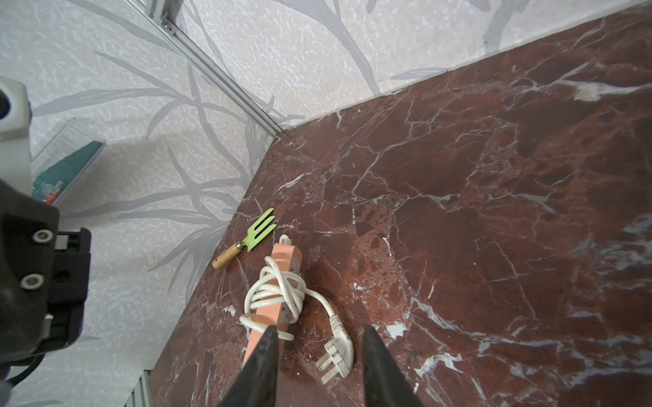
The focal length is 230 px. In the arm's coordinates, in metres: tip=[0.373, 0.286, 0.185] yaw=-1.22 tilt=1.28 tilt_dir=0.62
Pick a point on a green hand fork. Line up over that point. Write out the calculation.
Green hand fork: pixel (261, 228)
Going straight down, the gripper lands at: (455, 378)
Gap right in the picture ≈ -0.308 m
Gap up in the picture ≈ 0.276 m
Picture right, in the arm's axes = (cos(yaw), sin(yaw)) = (cos(-1.22), sin(-1.22)) = (0.344, -0.939)
Picture up, in the arm's axes = (-sin(yaw), cos(yaw)) = (0.939, 0.344)
Move = gap right * picture right + gap up * picture up = -0.308 * (0.344, -0.939) + 0.276 * (0.939, 0.344) = (0.153, 0.384) m
Target = tip + move = (0.373, 0.286) + (0.153, 0.384) = (0.526, 0.670) m
Distance to move = sqrt(0.153^2 + 0.384^2) = 0.413 m
Already lined up (within 0.02 m)? 0.413 >= 0.02, so no
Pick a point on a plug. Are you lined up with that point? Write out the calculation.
Plug: pixel (338, 346)
Going straight down, the gripper lands at: (455, 378)
Gap right in the picture ≈ -0.102 m
Gap up in the picture ≈ 0.031 m
Picture right, in the arm's axes = (cos(yaw), sin(yaw)) = (cos(-1.22), sin(-1.22)) = (0.344, -0.939)
Picture up, in the arm's axes = (-sin(yaw), cos(yaw)) = (0.939, 0.344)
Move = gap right * picture right + gap up * picture up = -0.102 * (0.344, -0.939) + 0.031 * (0.939, 0.344) = (-0.006, 0.106) m
Target = tip + move = (0.373, 0.286) + (-0.006, 0.106) = (0.367, 0.392) m
Distance to move = sqrt((-0.006)^2 + 0.106^2) = 0.106 m
Lined up (within 0.02 m)? 0.106 >= 0.02, so no
